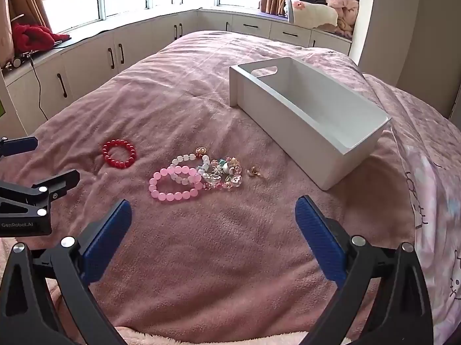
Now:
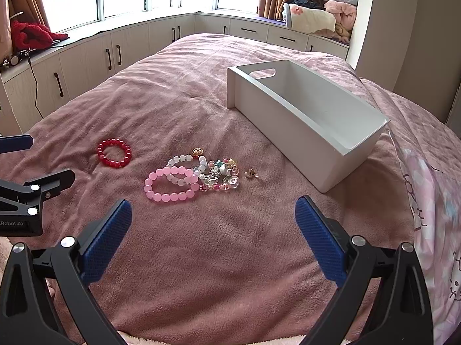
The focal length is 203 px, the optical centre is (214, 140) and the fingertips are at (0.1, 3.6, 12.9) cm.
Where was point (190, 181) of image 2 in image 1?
[194, 180]
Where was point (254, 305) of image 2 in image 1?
[256, 300]
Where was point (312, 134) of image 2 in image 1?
[313, 133]
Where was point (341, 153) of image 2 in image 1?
[341, 152]
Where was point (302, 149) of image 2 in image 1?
[303, 148]
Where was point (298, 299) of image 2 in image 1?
[299, 295]
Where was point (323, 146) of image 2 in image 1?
[324, 145]
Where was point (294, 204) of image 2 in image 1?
[295, 203]
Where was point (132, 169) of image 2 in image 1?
[136, 169]
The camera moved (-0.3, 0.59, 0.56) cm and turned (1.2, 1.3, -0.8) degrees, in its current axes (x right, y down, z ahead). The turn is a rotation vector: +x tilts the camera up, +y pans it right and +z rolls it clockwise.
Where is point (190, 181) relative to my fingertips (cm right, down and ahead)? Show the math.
Same point in image 1: (194, 180)
Lens distortion: small
Without the rotation = (194, 180) rotated by (-1.2, -1.3, 0.8) degrees = (189, 184)
Parallax in y = 184 - 181 = 3 px, too small to triangulate
Depth by eye ≈ 29.5 cm
Right of the camera = (x - centre x) · depth / focal length = (190 - 214) · 29.5 / 203 = -3.5 cm
Down from the camera = (y - centre y) · depth / focal length = (181 - 140) · 29.5 / 203 = 6.0 cm
Offset = (right, down, depth) - fingertips = (-3.5, 6.0, 29.5) - (0.1, 3.6, 12.9) = (-3.6, 2.4, 16.6) cm
If I closed now, would that point be between the fingertips? no
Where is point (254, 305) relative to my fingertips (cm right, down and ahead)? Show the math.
Same point in image 1: (256, 300)
Lens distortion: too large to triangulate
Depth by eye ≈ 16.3 cm
Right of the camera ≈ 4.4 cm
Down from the camera ≈ 18.0 cm
Offset = (right, down, depth) - fingertips = (4.4, 18.0, 16.3) - (0.1, 3.6, 12.9) = (4.3, 14.4, 3.4) cm
If I closed now, would that point be between the fingertips? no
